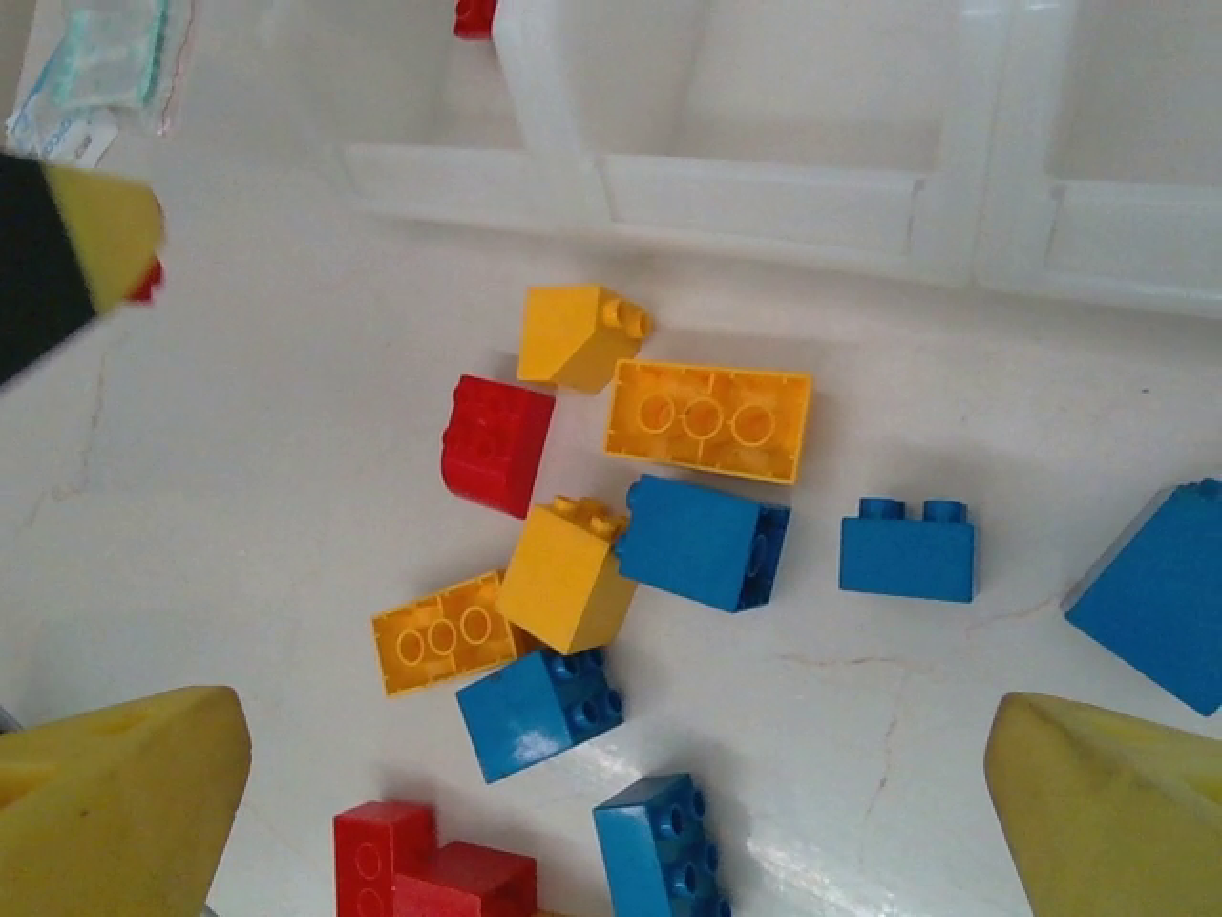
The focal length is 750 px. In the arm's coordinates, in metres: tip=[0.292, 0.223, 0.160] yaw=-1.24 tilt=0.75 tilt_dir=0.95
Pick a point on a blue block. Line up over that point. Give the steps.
Blue block: pixel (701, 541)
Where the gripper would land: (851, 625)
Error right in the picture ≈ -0.034 m
Error up in the picture ≈ 0.024 m
Picture right, in the arm's axes = (cos(yaw), sin(yaw)) = (cos(-1.24), sin(-1.24)) = (0.325, -0.946)
Picture up, in the arm's axes = (-sin(yaw), cos(yaw)) = (0.946, 0.325)
Move = error right * picture right + error up * picture up = -0.034 * (0.325, -0.946) + 0.024 * (0.946, 0.325) = (0.012, 0.040) m
Target = tip + move = (0.292, 0.223) + (0.012, 0.040) = (0.304, 0.263) m
Length of the move = sqrt(0.012^2 + 0.040^2) = 0.042 m
Lined up before the move (within 0.02 m)? 0.042 >= 0.02, so no
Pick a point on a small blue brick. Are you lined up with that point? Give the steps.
Small blue brick: pixel (907, 549)
Where the gripper would land: (851, 625)
Error right in the picture ≈ 0.021 m
Error up in the picture ≈ 0.022 m
Picture right, in the arm's axes = (cos(yaw), sin(yaw)) = (cos(-1.24), sin(-1.24)) = (0.325, -0.946)
Picture up, in the arm's axes = (-sin(yaw), cos(yaw)) = (0.946, 0.325)
Move = error right * picture right + error up * picture up = 0.021 * (0.325, -0.946) + 0.022 * (0.946, 0.325) = (0.028, -0.013) m
Target = tip + move = (0.292, 0.223) + (0.028, -0.013) = (0.320, 0.210) m
Length of the move = sqrt(0.028^2 + (-0.013)^2) = 0.031 m
Lined up (within 0.02 m)? 0.031 >= 0.02, so no
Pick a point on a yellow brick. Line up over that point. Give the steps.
Yellow brick: pixel (573, 335)
Where the gripper would land: (851, 625)
Error right in the picture ≈ -0.077 m
Error up in the picture ≈ 0.090 m
Picture right, in the arm's axes = (cos(yaw), sin(yaw)) = (cos(-1.24), sin(-1.24)) = (0.325, -0.946)
Picture up, in the arm's axes = (-sin(yaw), cos(yaw)) = (0.946, 0.325)
Move = error right * picture right + error up * picture up = -0.077 * (0.325, -0.946) + 0.090 * (0.946, 0.325) = (0.060, 0.102) m
Target = tip + move = (0.292, 0.223) + (0.060, 0.102) = (0.352, 0.325) m
Length of the move = sqrt(0.060^2 + 0.102^2) = 0.118 m
Lined up before the move (within 0.02 m)? 0.118 >= 0.02, so no
